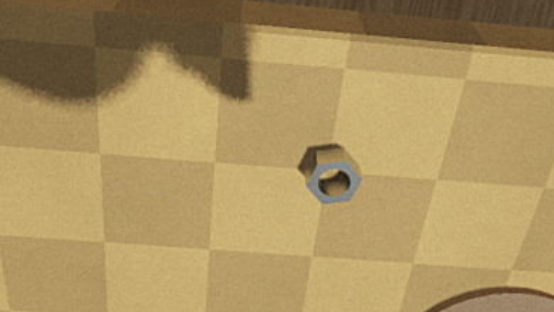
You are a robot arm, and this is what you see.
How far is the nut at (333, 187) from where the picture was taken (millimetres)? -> 255 millimetres
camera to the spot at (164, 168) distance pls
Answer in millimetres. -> 254 millimetres
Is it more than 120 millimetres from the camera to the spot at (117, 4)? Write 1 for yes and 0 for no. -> 1
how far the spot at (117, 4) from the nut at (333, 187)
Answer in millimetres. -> 109 millimetres
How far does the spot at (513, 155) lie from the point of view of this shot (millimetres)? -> 254 millimetres
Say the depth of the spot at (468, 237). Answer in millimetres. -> 276 millimetres
